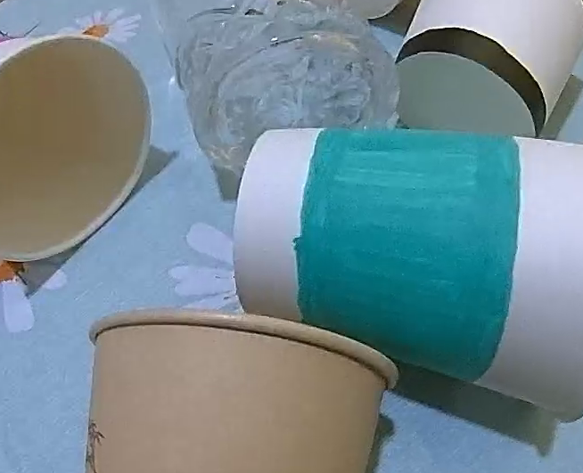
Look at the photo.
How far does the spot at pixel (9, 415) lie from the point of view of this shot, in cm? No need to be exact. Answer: 15 centimetres
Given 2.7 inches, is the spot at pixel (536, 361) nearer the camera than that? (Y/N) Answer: N
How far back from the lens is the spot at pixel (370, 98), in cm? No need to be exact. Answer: 17 centimetres
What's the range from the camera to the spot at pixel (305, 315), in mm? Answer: 133 millimetres
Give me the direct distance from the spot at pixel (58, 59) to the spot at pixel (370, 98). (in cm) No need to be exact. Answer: 9 centimetres
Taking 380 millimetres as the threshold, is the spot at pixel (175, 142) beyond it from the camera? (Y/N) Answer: N
